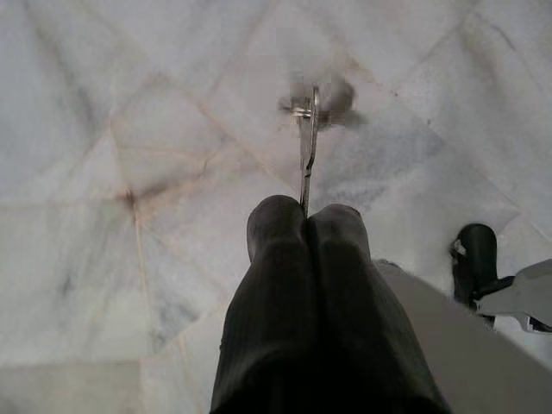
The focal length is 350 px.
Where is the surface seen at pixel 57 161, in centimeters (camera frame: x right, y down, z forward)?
(-40.8, -8.7, 63.1)

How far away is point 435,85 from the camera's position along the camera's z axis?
0.611 metres

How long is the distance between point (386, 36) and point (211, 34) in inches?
12.14

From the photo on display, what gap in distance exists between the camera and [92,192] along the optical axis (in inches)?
24.89

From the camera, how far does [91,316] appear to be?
2.120ft

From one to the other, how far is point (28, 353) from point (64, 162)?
1.202 feet

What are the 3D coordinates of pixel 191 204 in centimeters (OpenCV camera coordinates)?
(-16.0, -0.8, 62.7)

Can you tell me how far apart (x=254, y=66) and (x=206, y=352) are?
522mm

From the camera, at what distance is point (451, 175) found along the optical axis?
61.7 cm

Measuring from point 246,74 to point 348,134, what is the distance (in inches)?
8.22

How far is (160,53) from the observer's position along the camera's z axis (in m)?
0.618

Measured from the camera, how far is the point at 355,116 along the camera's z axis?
0.614 m

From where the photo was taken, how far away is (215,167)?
0.622m

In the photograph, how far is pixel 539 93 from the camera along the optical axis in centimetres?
60.9

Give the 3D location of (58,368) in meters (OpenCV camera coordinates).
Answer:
(-0.420, 0.300, 0.655)

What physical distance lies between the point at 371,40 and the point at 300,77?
0.140m

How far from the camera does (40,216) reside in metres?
0.638

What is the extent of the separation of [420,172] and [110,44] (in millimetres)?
598
